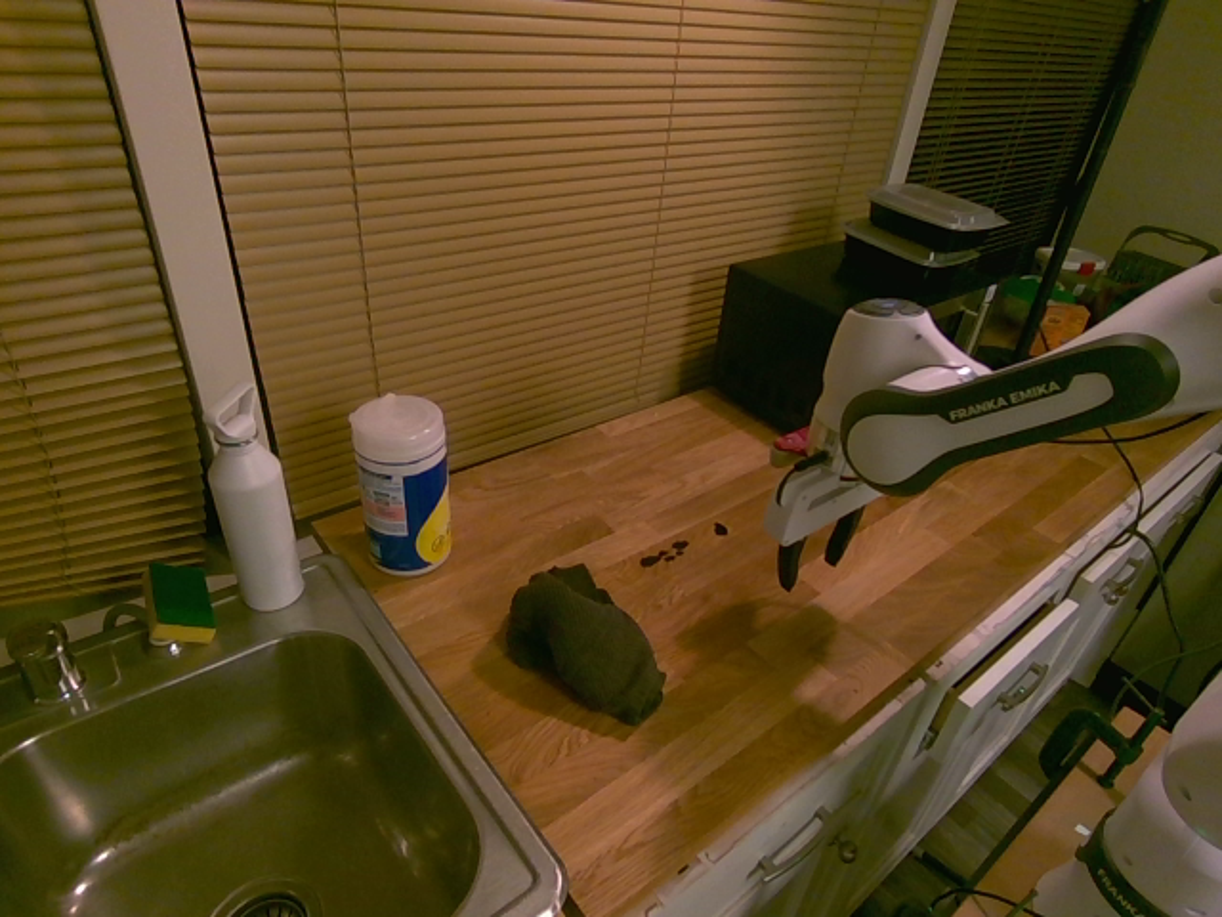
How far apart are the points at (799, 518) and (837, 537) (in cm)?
15.6
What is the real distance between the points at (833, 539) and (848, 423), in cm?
29.7
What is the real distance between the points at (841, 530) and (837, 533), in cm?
0.9
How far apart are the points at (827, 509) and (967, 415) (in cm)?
25.2
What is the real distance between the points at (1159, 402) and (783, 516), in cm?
35.1
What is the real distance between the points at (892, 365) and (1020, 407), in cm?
16.5
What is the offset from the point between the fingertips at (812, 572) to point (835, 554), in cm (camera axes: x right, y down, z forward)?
3.2, -1.9, 1.5
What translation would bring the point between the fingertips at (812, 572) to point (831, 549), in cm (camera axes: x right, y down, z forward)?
2.8, -2.6, 1.8
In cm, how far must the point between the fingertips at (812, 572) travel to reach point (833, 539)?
4.9
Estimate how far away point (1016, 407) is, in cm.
57.7
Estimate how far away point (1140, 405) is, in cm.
53.0
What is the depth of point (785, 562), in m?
0.88
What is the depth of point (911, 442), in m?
0.63
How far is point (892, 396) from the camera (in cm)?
64.6
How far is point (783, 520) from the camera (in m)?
0.80
